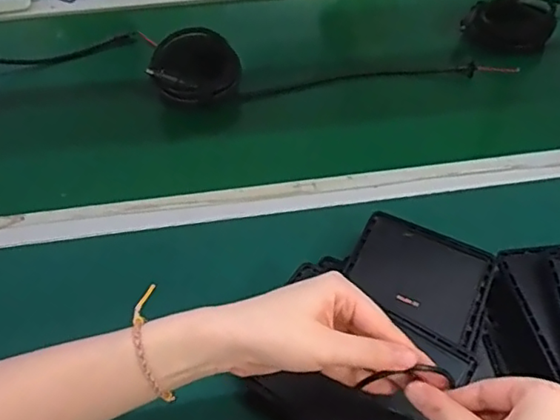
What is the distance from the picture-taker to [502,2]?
845mm

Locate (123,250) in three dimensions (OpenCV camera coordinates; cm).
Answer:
(-16.2, 4.2, 58.1)

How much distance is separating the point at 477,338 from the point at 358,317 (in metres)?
0.166

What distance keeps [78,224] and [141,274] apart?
0.089 metres

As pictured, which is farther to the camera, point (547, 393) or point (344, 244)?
point (344, 244)

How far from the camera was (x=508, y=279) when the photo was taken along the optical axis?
51.5 cm

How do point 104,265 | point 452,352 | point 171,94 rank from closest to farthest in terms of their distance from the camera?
point 452,352 → point 104,265 → point 171,94

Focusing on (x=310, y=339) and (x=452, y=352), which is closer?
(x=310, y=339)

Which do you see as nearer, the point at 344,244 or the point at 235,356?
the point at 235,356

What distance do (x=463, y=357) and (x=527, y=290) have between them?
0.335ft

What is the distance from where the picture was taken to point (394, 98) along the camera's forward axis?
77.8cm

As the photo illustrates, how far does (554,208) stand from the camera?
61.9cm

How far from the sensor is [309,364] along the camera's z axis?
348mm

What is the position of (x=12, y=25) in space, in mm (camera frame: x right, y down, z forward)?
(-430, -296, 881)

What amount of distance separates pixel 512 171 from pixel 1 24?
0.780m

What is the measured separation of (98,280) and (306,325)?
29.8 cm

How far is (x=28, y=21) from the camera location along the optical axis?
0.883m

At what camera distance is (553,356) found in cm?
47.1

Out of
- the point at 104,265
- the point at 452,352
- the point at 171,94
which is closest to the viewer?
the point at 452,352

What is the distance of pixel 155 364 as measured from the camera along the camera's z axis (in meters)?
0.345

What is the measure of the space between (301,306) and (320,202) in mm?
269

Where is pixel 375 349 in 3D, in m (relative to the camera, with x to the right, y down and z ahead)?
(0.058, 0.084, 0.353)

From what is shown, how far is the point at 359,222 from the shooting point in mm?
564
